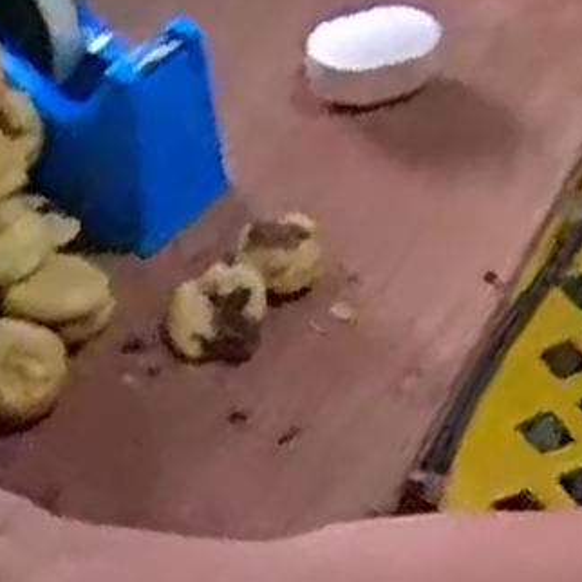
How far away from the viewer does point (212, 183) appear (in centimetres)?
60.4

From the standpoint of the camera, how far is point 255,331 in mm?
554

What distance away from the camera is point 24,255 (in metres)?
0.540

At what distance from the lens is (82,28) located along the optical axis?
0.590 metres

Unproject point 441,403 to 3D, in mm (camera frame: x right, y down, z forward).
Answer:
(58, 44, 547)

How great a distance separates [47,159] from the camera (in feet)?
1.950

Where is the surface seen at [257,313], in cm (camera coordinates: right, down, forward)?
(-1.3, 0.9, 55.6)

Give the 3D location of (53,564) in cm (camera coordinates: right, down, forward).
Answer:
(-5.7, 6.6, 33.5)

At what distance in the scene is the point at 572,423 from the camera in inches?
30.91

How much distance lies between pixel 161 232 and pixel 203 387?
0.081m

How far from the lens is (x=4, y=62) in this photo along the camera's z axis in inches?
23.11

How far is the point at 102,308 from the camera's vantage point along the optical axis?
554mm

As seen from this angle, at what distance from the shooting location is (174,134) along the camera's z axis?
57.8cm

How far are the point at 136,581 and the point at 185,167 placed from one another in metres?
0.277
